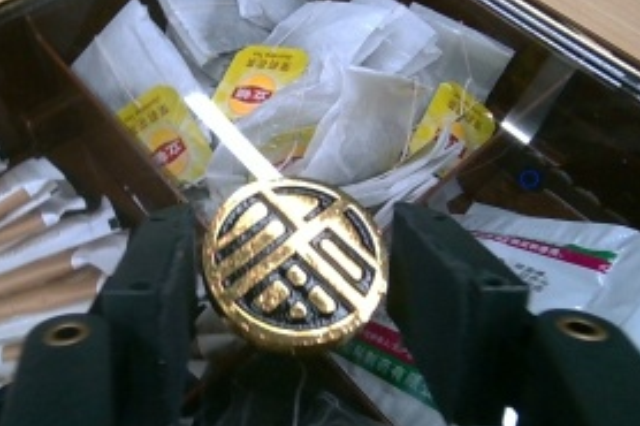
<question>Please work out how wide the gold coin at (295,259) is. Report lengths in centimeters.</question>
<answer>The breadth of the gold coin at (295,259) is about 3.2 centimetres.</answer>
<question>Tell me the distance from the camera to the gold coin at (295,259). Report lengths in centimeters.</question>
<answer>In this image, the depth of the gold coin at (295,259) is roughly 8.8 centimetres.</answer>
